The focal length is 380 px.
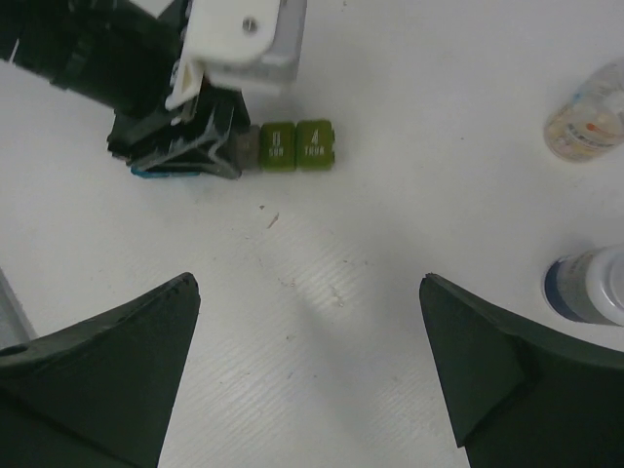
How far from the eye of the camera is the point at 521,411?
0.078 m

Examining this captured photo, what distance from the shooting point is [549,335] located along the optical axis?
0.086 meters

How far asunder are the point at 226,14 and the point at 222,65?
0.069 ft

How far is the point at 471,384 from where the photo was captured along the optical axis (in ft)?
0.336

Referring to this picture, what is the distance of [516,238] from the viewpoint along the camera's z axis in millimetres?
298

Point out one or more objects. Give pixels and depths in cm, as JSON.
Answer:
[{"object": "dark bottle", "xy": [585, 285], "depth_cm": 23.1}]

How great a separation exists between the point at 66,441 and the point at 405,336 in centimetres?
25.7

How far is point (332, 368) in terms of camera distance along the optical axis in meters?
0.300

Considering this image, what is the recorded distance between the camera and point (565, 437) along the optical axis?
66mm

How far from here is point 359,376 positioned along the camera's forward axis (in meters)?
0.296

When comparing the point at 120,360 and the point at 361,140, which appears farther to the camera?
the point at 361,140

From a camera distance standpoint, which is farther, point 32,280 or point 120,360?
point 32,280

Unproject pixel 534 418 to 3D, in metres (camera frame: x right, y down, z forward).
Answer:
(0.043, 0.036, 0.073)

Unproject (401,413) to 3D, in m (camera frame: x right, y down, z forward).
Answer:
(0.067, 0.135, 0.287)

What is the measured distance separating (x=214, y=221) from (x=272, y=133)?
0.304ft

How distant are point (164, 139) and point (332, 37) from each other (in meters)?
0.207

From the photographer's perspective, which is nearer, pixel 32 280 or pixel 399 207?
pixel 399 207

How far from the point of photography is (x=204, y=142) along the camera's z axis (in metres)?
0.212
